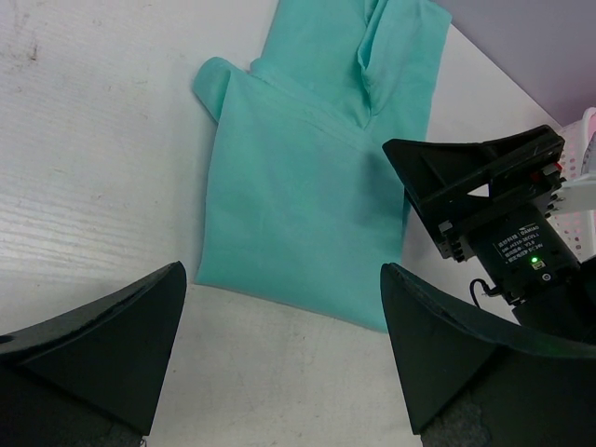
The distance between the lens and pixel (370,144) is 13.4 inches.
Pixel (573,96) appears at a camera distance of 24.3 inches.
A straight line from pixel (573,96) to pixel (176,125) would be 26.8 inches long.
In the real scene, pixel (521,25) and pixel (352,116) are separated by 13.5 inches, point to point.
